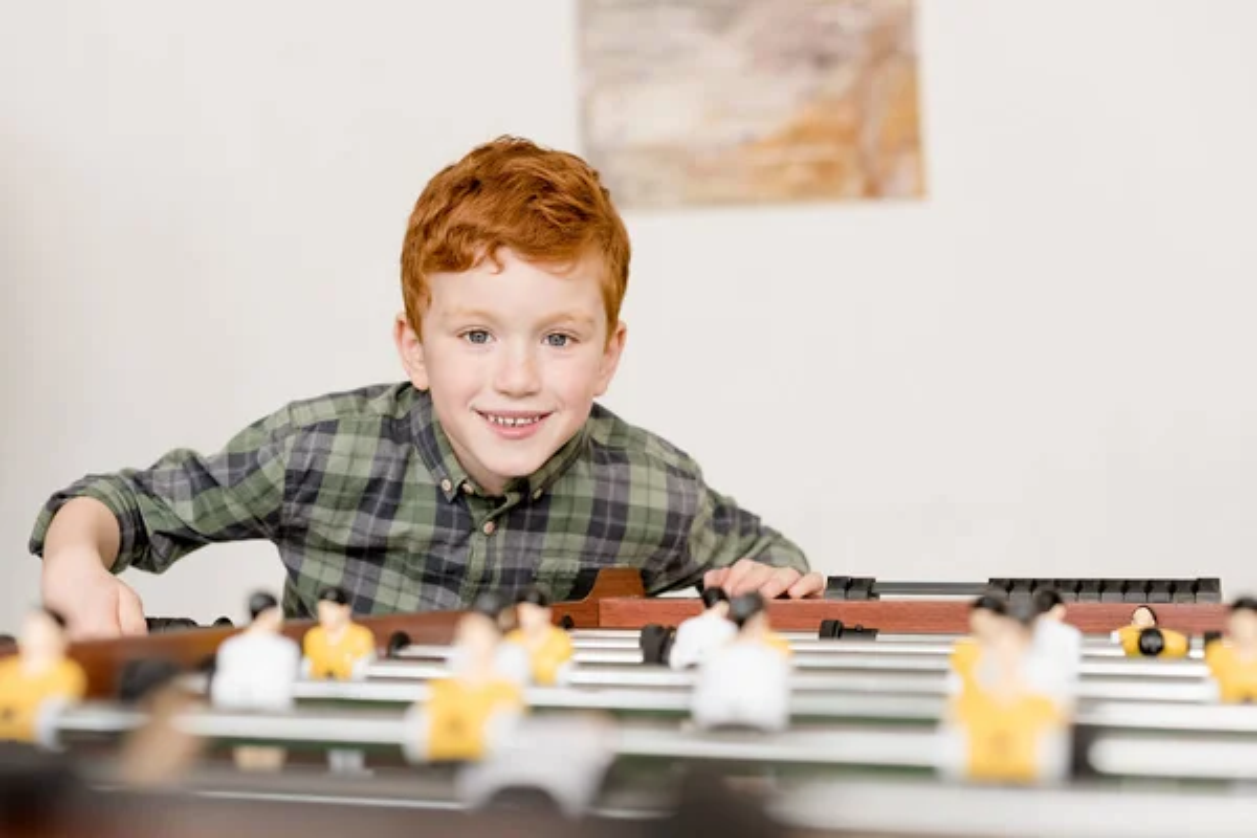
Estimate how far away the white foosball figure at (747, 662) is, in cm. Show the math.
Endpoints: (763, 607), (763, 730)
Actual size ≈ 5.0 cm
Size in the image = 730 - 607 = 123 px
Focal length ≈ 1600 px
Depth = focal length * actual size / size in the image = 1600 * 5.0 / 123 = 65.0 cm
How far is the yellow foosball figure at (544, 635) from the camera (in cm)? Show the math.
Endpoints: (517, 597), (560, 674)
Actual size ≈ 4.4 cm
Size in the image = sqrt((560 - 517)^2 + (674 - 597)^2) = 88 px
Depth = focal length * actual size / size in the image = 1600 * 4.4 / 88 = 80.0 cm
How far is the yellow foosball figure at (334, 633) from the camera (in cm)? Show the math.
Endpoints: (338, 587), (338, 680)
Actual size ≈ 4.9 cm
Size in the image = 680 - 587 = 93 px
Depth = focal length * actual size / size in the image = 1600 * 4.9 / 93 = 84.3 cm
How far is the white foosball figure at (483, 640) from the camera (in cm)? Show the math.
Endpoints: (487, 593), (487, 681)
Actual size ≈ 4.0 cm
Size in the image = 681 - 593 = 88 px
Depth = focal length * actual size / size in the image = 1600 * 4.0 / 88 = 72.7 cm
